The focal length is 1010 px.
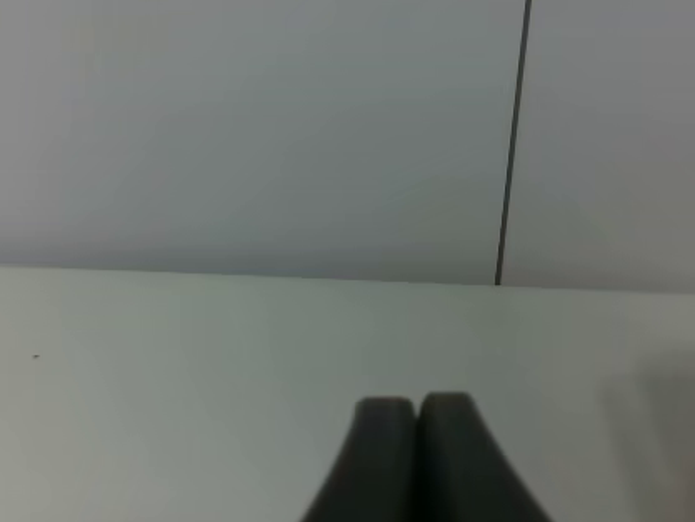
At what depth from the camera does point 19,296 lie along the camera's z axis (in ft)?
2.146

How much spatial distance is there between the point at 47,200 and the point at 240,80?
0.161m

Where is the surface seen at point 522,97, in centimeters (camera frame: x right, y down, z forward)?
(11.4, -10.6, 64.9)

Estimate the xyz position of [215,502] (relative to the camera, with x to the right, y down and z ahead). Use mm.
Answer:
(-60, 111, 476)

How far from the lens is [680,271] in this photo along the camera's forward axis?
70.6 centimetres

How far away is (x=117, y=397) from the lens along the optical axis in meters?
0.552

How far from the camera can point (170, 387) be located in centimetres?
56.2

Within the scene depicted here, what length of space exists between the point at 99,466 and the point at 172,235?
0.787 ft

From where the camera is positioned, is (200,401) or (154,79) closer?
(200,401)

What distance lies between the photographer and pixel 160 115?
66.7 cm

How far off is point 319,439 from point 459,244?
0.228 metres

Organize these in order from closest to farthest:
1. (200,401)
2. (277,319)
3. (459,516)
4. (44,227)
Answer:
(459,516)
(200,401)
(277,319)
(44,227)

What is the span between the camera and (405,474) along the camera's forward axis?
0.331 ft

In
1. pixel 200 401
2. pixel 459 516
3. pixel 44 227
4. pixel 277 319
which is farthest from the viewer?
pixel 44 227

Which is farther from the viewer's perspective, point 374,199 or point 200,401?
point 374,199

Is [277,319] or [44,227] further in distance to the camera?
[44,227]

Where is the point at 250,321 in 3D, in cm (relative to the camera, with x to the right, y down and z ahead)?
(-6.0, 3.7, 63.1)

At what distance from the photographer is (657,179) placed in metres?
0.673

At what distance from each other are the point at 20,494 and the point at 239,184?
10.75 inches

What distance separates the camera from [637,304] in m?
0.665

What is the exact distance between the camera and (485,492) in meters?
0.097

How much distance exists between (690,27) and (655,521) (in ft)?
1.035

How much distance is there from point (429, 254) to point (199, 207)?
16.2 cm
